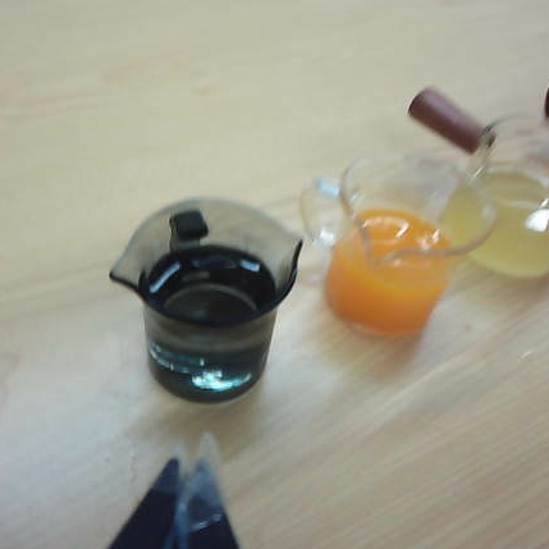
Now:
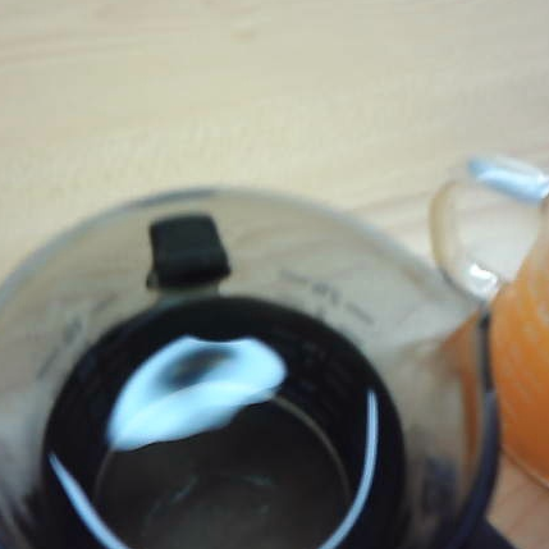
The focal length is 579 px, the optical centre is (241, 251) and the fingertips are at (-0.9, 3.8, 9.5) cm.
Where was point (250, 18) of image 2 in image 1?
[204, 78]
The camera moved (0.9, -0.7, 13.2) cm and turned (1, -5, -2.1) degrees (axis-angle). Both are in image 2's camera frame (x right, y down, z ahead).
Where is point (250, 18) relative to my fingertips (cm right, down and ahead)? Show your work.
Match in image 1: (204, 78)
Lens distortion: small
Corrected for the turn = (204, 78) rotated by (-1, 5, 2.1) degrees = (261, 89)
Parallax in y = 89 - 18 = 71 px
Pixels from centre = 89 - 251 = -162 px
Depth = (focal length · move down - pixels from centre · move ahead) / parallax = (579 · (-0.7) - (-162) · 13.2) / 71 = (-405.3 - (-2138.4)) / 71 = 1733.1 / 71 = 24.4 cm
Right of the camera = (x - centre x) · depth / focal length = (250 - 241) · 24.4 / 579 = 0.4 cm
Down from the camera = (y - centre y) · depth / focal length = (18 - 251) · 24.4 / 579 = -9.8 cm
From the fingertips = (right, down, depth) - fingertips = (0.4, -9.8, 24.4) - (-0.9, 3.8, 9.5) = (1.3, -13.6, 14.9) cm
Between the fingers? no
